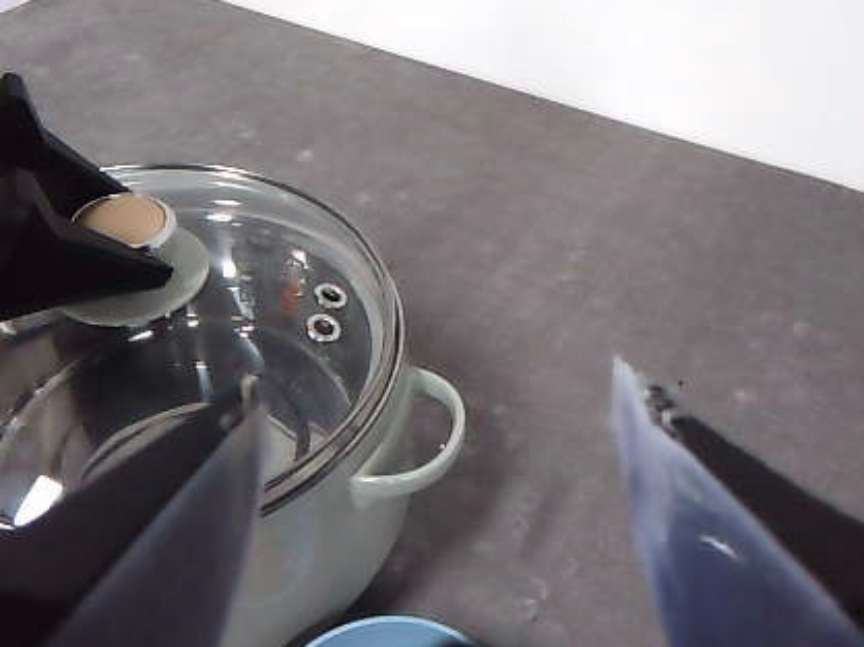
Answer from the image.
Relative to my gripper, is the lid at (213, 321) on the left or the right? Hmm, left.
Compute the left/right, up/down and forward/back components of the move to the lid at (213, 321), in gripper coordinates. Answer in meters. It's 0.13 meters left, 0.17 meters down and 0.36 meters forward.
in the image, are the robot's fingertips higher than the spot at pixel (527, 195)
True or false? False.
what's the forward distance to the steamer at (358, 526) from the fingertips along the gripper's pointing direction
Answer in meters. I'd say 0.23 meters.
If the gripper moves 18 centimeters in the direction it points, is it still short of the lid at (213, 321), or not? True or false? true
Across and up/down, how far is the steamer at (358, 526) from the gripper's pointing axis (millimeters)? You'd move 39 millimeters left and 208 millimeters down.
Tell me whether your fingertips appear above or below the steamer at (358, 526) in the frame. The fingertips appear above the steamer at (358, 526) in the frame.
